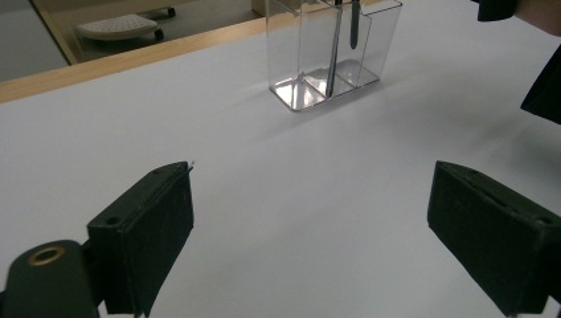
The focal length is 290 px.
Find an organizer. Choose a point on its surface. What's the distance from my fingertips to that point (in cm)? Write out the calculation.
Where the fingertips would meet: at (307, 175), depth ≈ 11.2 cm
Organizer: at (330, 36), depth ≈ 25.5 cm
Ahead = object depth - fingertip depth = 25.5 - 11.2 = 14.3 cm
Right of the fingertips ≈ 3.4 cm
Down from the fingertips ≈ -11.5 cm
Total distance = sqrt(ahead^2 + right^2 + down^2) = sqrt(14.3^2 + 3.4^2 + (-11.5)^2) = 18.7 cm
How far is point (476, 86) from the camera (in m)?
0.334
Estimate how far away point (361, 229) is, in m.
0.209
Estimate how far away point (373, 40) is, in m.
0.290
